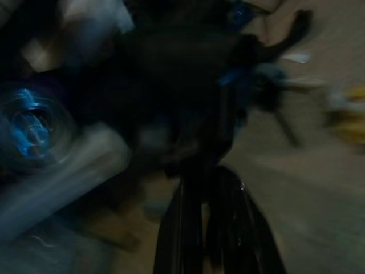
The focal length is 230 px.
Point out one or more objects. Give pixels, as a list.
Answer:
- can (28, 128)

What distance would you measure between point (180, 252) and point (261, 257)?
2.2 cm

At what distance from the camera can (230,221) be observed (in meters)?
0.075

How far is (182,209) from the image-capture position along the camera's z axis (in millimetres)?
78

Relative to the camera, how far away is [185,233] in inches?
2.77

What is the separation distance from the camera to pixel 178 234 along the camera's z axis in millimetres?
69

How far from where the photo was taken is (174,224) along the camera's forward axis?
7.2 cm

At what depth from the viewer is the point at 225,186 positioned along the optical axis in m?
0.085

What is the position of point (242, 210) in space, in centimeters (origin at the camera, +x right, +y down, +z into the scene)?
(1.8, 2.4, 7.4)

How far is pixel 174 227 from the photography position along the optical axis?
2.80 inches

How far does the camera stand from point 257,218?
2.82 inches

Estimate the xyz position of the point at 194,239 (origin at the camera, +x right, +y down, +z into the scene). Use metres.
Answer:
(0.002, 0.032, 0.071)
